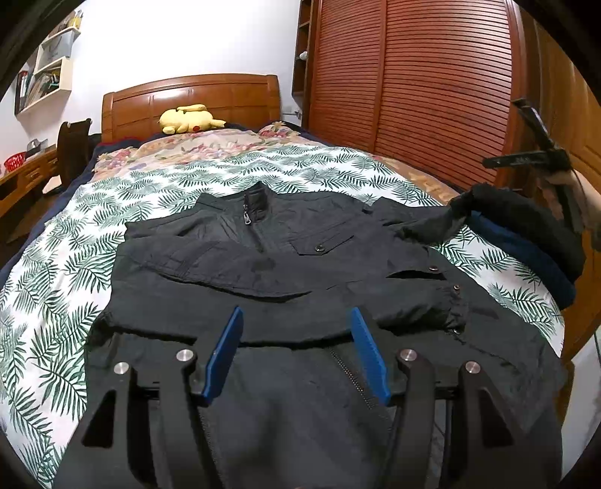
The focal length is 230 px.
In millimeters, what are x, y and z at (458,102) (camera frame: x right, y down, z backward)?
(617, -569, -587)

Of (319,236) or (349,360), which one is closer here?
(349,360)

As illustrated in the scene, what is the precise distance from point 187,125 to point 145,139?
36.0 centimetres

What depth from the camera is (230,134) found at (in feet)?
4.202

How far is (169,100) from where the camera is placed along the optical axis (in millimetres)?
1240

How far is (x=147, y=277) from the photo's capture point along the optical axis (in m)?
0.263

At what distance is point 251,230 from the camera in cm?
42.0

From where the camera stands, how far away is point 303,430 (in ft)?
0.454

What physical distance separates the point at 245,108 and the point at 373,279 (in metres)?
1.780

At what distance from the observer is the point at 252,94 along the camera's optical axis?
152.6cm

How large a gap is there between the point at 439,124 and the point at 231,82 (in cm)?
154.4

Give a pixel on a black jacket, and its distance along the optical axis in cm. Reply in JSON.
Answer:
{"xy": [286, 263], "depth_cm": 33.4}

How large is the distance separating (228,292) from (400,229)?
31.4 centimetres

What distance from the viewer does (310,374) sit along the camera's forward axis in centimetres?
18.6

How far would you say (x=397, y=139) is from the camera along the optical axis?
92.1 centimetres

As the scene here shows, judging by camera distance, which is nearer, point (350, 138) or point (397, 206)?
point (397, 206)

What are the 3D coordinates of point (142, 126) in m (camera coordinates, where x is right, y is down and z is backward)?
(-1.125, -0.897, -1.204)

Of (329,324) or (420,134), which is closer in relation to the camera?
(329,324)
